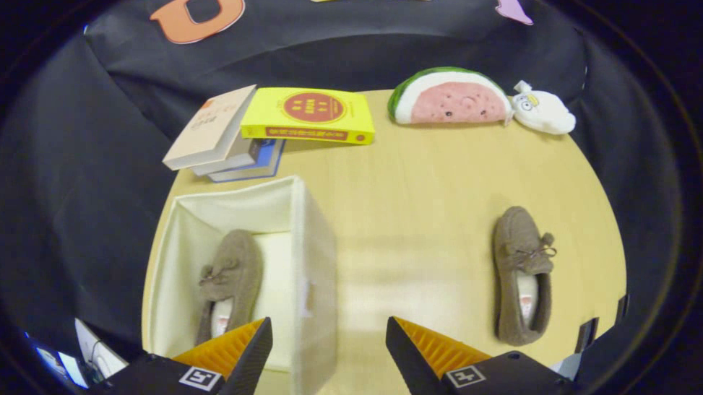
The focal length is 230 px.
Query: Which is closest to the camera between the cream fabric storage box @ (315,260) and the wooden table @ (415,195)?
Result: Looks like the cream fabric storage box.
Query: Calculate the distance from the cream fabric storage box @ (315,260) to the wooden table @ (415,195).
Result: 23.8 centimeters
Query: At what distance from the camera does pixel (297,222) appear?
Result: Approximately 20.8 centimeters.
Query: Say whether the watermelon-slice plush @ (450,98) sits closer to the lens than pixel (412,226) does.
Result: no
Query: Let me know the depth of pixel (194,296).
Result: 24.3 centimeters from the camera.
Query: How much farther from the camera is pixel (380,135) than pixel (297,185)?
Result: About 26.2 centimeters.
Query: distance camera pixel (400,61)
Result: 59.1 centimeters, roughly.
